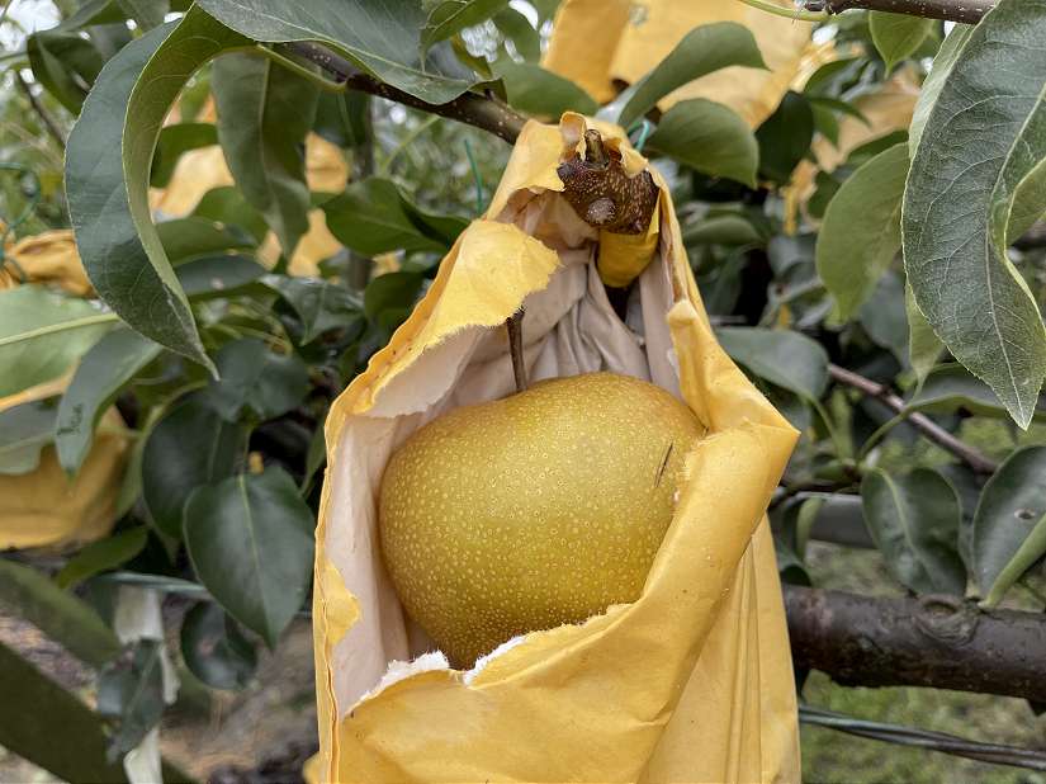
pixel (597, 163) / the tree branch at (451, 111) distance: 6.6 cm
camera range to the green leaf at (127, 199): 41.5 cm
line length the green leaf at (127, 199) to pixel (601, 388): 15.0 cm
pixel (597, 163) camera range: 43.4 cm
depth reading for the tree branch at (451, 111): 47.5 cm
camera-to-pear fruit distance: 40.2 cm
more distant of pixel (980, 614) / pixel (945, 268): Pixel (980, 614)
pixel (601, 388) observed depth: 43.0 cm
